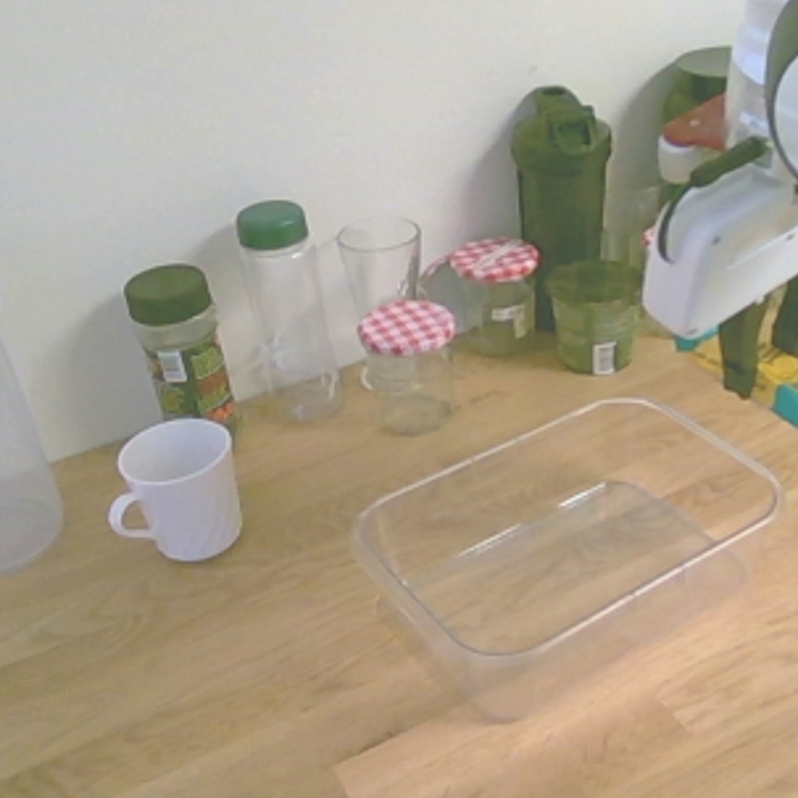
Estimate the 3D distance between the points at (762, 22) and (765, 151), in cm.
6.2
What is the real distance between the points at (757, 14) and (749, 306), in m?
0.166
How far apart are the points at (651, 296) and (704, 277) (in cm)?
3.7
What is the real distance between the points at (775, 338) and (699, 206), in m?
0.186
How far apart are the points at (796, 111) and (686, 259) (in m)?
0.144
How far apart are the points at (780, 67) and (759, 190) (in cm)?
13.6
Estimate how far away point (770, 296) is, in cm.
60.7
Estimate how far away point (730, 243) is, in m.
0.534
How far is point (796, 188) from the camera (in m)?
0.541
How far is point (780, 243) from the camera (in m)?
0.565
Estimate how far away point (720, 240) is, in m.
0.525
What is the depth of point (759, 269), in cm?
56.7
